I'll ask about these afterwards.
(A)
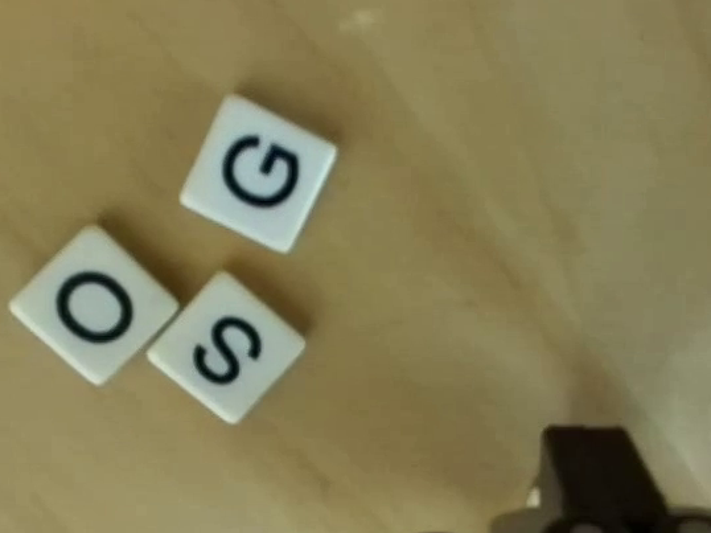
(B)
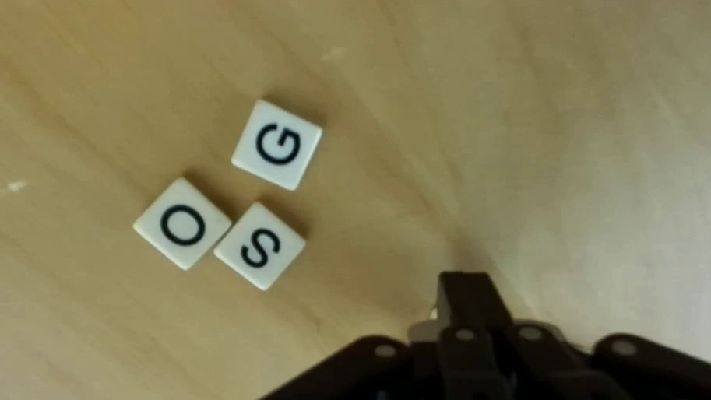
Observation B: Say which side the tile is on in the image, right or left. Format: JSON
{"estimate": "left"}
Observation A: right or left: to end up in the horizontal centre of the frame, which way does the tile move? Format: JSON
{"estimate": "right"}
